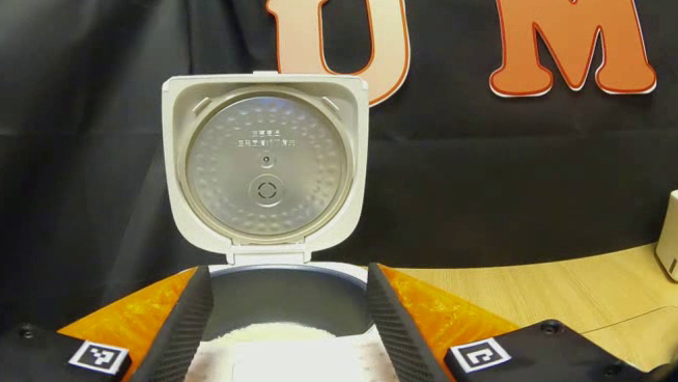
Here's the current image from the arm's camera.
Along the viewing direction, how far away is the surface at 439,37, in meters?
0.527

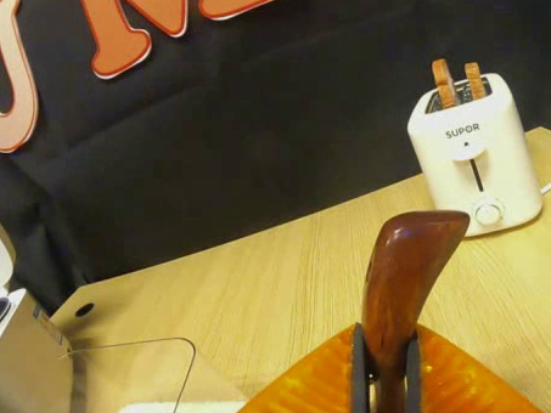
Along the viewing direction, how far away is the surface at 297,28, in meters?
0.576

